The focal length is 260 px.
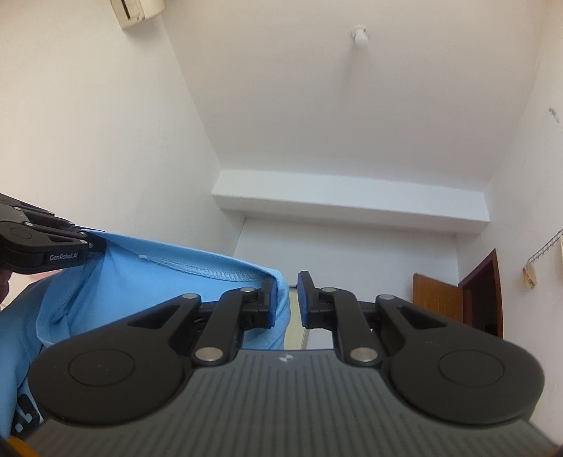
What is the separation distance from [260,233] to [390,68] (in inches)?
96.00

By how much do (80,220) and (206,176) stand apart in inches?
57.10

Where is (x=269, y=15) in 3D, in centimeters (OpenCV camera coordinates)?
(-11.5, -131.2, 133.2)

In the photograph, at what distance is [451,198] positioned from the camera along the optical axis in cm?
216.9

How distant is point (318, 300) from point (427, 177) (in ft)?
8.154

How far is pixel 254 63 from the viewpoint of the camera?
1682mm

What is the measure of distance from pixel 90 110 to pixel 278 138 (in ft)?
5.177

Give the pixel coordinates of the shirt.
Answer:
[140,281]

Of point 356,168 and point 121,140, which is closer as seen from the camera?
point 121,140

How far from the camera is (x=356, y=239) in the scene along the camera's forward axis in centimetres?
306.2

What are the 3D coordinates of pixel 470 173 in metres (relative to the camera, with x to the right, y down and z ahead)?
(1.680, -0.406, 1.967)

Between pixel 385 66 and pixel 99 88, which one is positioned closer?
pixel 99 88

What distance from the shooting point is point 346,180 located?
2.486 m

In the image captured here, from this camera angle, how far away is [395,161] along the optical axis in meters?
2.152

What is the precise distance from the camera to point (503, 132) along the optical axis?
4.895 feet

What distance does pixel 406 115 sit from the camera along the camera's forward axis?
5.690ft

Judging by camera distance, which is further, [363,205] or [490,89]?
[363,205]

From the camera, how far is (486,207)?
201.8 cm
